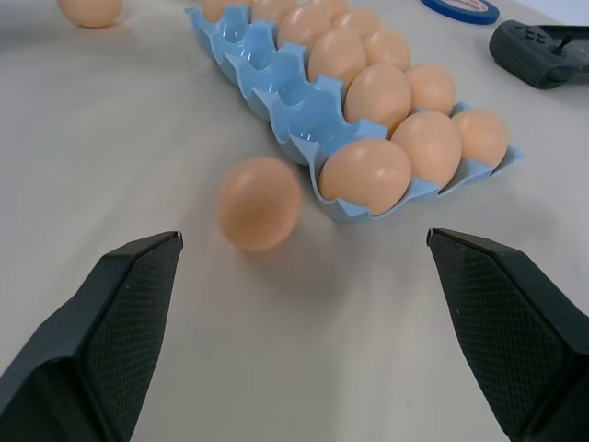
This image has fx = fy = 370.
corner egg visible?
=> Yes.
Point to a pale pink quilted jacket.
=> I don't see any pale pink quilted jacket in this image.
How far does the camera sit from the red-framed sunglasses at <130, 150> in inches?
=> I can't spot any red-framed sunglasses.
